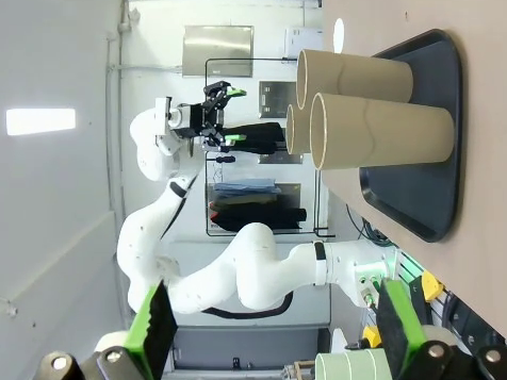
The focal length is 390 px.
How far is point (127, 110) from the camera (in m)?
4.16
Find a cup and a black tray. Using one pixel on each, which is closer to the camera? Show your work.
Cup: at (355, 133), depth: about 38.8 cm
Black tray: at (416, 195), depth: about 50.9 cm
Depths: 38.8 < 50.9
Closer: cup
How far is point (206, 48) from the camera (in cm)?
411.8
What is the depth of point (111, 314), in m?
3.69
